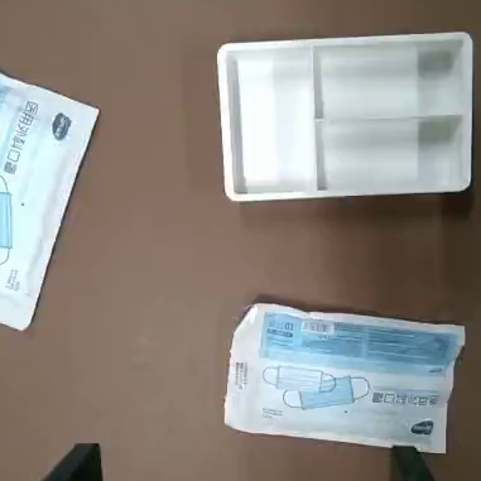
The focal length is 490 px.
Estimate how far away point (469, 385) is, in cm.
53.1
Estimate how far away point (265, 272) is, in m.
0.515
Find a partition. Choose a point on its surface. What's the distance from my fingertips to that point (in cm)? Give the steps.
Where the fingertips would meet: pixel (248, 452), depth ≈ 15.6 cm
Partition: pixel (345, 114), depth ≈ 48.8 cm
Forward = object depth - fingertip depth = 48.8 - 15.6 = 33.2 cm
Right of the fingertips ≈ 7.9 cm
Down from the fingertips ≈ -23.0 cm
Straight-line distance = √(forward² + right² + down²) = √(33.2² + 7.9² + (-23.0)²) = 41.2 cm
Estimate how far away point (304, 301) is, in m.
0.520
